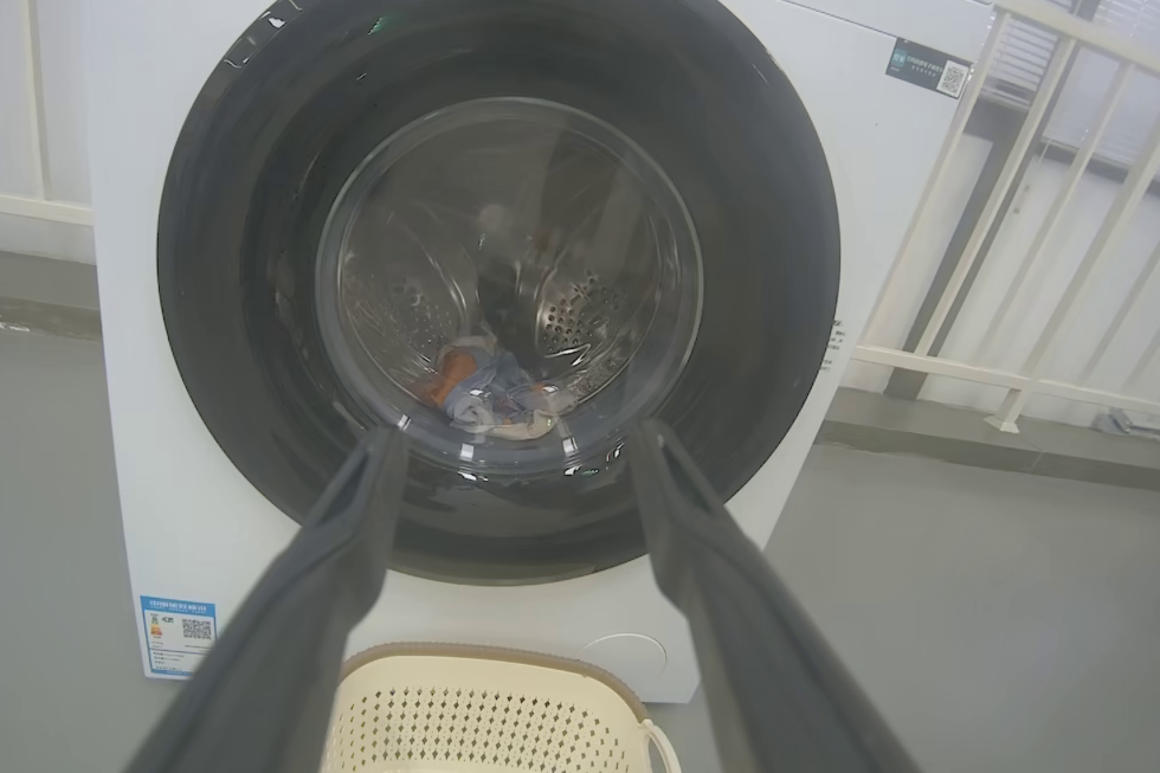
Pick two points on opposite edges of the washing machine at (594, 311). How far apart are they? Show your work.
True size ≈ 57.2 cm
Endpoints: (102, 311), (868, 311)
Apparent size = 868 − 102 = 766 px
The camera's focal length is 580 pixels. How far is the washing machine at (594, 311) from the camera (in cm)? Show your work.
Depth = focal length × true size ÷ apparent size = 580 × 57.2 ÷ 766 = 43.3 cm
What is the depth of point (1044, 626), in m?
0.934
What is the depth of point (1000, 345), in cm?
146.1
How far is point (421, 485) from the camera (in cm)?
46.8
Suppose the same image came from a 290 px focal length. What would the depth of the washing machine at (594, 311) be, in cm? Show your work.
Depth = focal length × true size ÷ apparent size = 290 × 57.2 ÷ 766 = 21.7 cm
